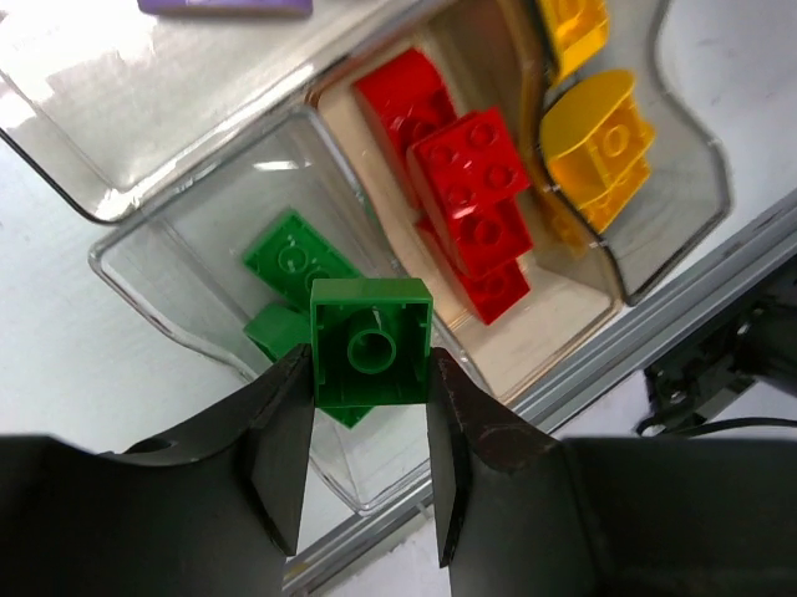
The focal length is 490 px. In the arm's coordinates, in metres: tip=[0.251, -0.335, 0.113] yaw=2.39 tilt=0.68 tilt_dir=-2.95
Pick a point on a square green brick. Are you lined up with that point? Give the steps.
Square green brick: pixel (278, 328)
Spot straight below the gripper: (371, 358)
Offset right in the picture ≈ -0.014 m
Offset up in the picture ≈ -0.016 m (as if seen from straight overhead; perspective puts the point's pixel above the landing spot)
Picture right, in the arm's axes = (cos(yaw), sin(yaw)) = (cos(2.39), sin(2.39)) = (-0.731, 0.683)
Picture up, in the arm's axes = (-sin(yaw), cos(yaw)) = (-0.683, -0.731)
Move = offset right × picture right + offset up × picture up = -0.014 × (-0.731, 0.683) + (-0.016) × (-0.683, -0.731) = (0.021, 0.002) m
Goal = tip + move = (0.251, -0.335) + (0.021, 0.002) = (0.272, -0.333) m
Length of the move = √(0.021² + 0.002²) = 0.021 m
Lined up (within 0.02 m)? 0.021 ≥ 0.02, so no
